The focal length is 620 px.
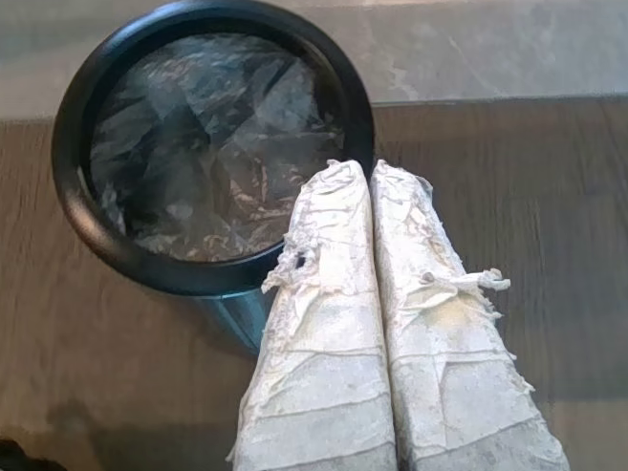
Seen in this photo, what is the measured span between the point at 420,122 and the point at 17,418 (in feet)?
1.857

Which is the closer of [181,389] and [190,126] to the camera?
[190,126]

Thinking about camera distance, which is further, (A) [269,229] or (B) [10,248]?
(B) [10,248]

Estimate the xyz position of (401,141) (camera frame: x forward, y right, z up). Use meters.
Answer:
(0.744, 0.106, 0.114)

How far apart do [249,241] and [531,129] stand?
1.571 ft

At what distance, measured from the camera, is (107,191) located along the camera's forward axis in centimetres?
41.3

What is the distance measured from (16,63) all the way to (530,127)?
2.138 ft

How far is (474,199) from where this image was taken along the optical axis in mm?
727

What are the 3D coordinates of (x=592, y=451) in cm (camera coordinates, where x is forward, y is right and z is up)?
(66.0, 29.7, -23.1)

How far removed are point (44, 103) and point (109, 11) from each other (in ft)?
0.492

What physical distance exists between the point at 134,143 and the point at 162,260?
0.101 meters

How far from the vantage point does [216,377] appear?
2.198 ft

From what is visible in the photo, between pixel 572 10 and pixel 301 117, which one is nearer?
pixel 301 117

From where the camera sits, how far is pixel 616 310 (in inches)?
27.33

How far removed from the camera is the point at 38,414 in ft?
2.174

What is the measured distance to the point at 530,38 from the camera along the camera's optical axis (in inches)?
30.70

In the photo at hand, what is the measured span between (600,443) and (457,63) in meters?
0.471

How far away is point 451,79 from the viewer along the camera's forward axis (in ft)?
2.511

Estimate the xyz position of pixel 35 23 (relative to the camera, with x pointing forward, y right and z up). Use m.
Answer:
(0.795, -0.365, 0.278)

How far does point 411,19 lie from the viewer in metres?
0.786

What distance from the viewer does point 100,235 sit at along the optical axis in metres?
0.379
